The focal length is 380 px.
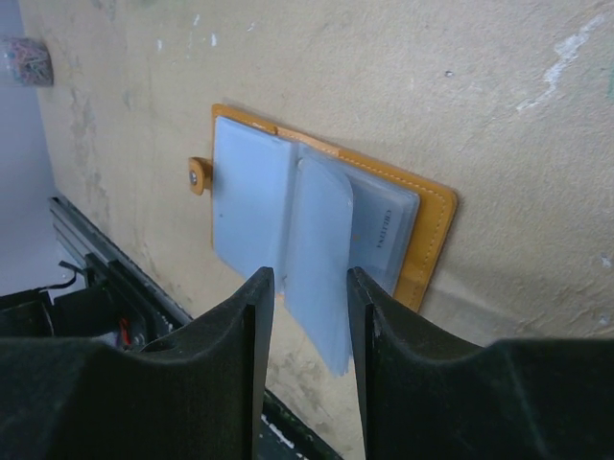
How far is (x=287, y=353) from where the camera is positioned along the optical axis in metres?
0.25

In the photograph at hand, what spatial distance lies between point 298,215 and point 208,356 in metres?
0.13

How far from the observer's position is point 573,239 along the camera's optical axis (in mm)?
118

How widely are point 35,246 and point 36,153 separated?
0.548 feet

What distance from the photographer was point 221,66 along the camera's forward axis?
8.82 inches

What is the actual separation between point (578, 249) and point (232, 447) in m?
0.12

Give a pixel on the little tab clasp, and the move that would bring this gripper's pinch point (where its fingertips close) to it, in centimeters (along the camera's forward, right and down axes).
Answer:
[199, 175], offset (8.2, -6.9, -5.2)

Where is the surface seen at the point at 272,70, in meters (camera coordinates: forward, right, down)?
(0.194, -0.021, -0.085)

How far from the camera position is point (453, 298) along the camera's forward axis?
15.3 centimetres

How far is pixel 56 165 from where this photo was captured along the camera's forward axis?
57.3 centimetres

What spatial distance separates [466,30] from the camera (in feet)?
0.41

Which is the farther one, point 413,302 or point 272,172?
point 272,172

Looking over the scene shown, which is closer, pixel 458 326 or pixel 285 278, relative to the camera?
pixel 458 326

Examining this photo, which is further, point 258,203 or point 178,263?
point 178,263

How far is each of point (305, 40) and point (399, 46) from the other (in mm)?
51

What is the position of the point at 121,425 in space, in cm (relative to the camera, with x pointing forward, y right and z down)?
(3.8, -2.0, 1.9)

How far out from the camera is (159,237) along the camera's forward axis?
1.163 ft

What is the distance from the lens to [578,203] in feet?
0.38
